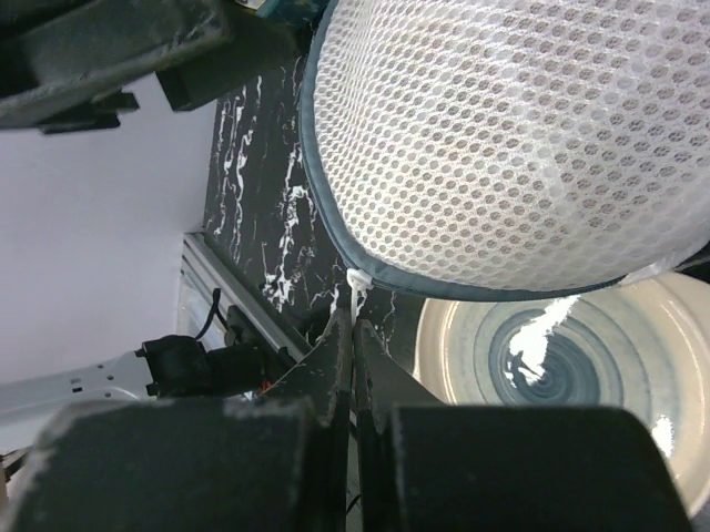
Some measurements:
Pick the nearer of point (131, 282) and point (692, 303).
Point (692, 303)

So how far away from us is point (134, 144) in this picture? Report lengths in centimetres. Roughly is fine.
63 centimetres

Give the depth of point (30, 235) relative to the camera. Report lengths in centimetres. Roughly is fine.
61 centimetres

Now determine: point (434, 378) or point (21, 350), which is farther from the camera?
Point (21, 350)

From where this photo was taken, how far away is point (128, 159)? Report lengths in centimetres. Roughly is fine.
64 centimetres

